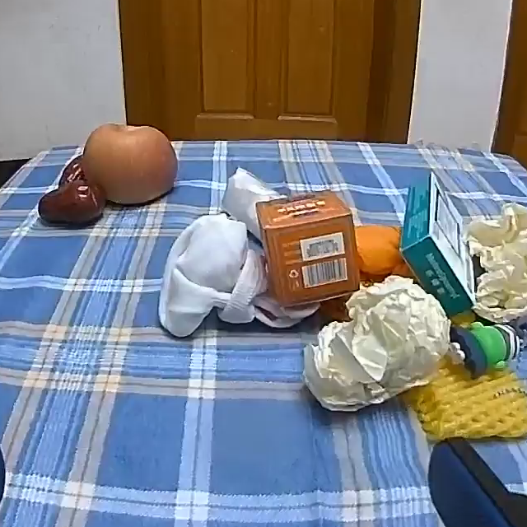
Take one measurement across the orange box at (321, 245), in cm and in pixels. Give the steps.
Real span ≈ 4.4 cm
Edges: (265, 254), (354, 240)
Apparent span = √((354 - 265)² + (254 - 240)²) = 90 px
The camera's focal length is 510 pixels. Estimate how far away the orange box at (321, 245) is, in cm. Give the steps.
Distance from the camera = focal length · real span / apparent span = 510 · 4.4 / 90 = 24.9 cm
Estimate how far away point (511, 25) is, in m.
1.356
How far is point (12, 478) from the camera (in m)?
0.194
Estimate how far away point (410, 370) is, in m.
0.203
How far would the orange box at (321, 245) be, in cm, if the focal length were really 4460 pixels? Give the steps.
Distance from the camera = focal length · real span / apparent span = 4460 · 4.4 / 90 = 218.0 cm
